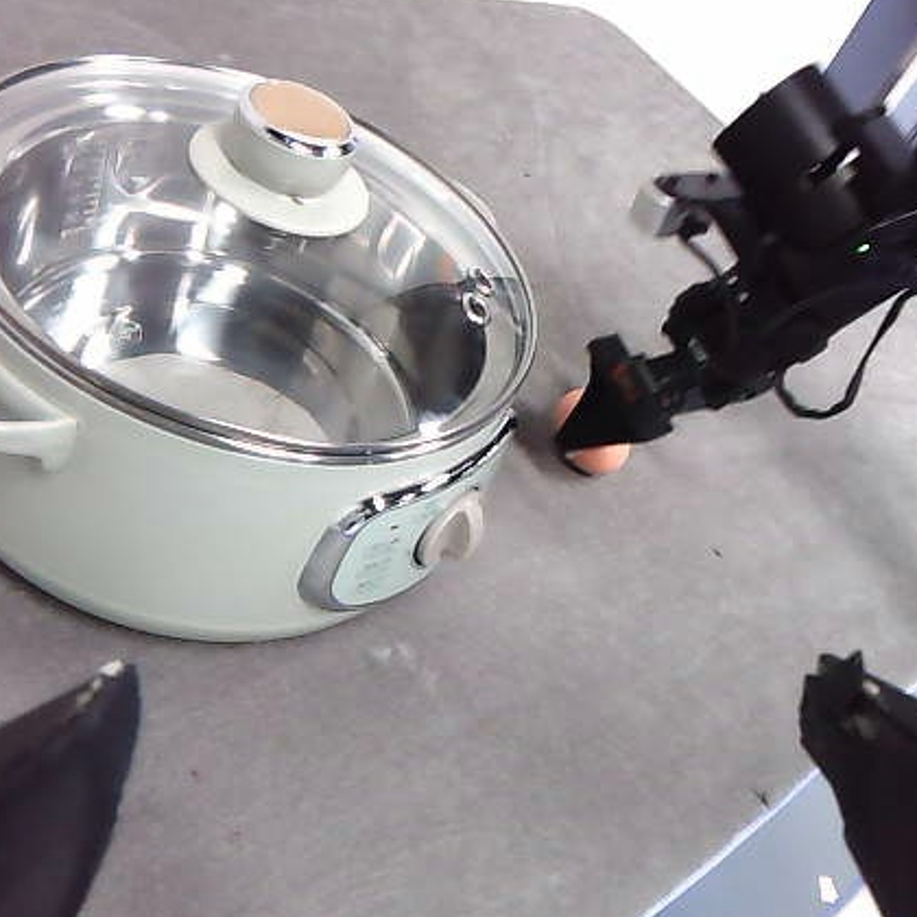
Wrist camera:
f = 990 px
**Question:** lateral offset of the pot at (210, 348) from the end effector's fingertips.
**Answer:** Left 14.0 cm.

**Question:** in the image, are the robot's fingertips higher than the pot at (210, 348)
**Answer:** No.

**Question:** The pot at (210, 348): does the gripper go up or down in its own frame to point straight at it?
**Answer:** Down.

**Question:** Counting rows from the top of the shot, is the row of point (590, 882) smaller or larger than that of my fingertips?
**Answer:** Larger.

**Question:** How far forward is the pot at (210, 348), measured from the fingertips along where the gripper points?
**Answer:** Around 40.0 cm.

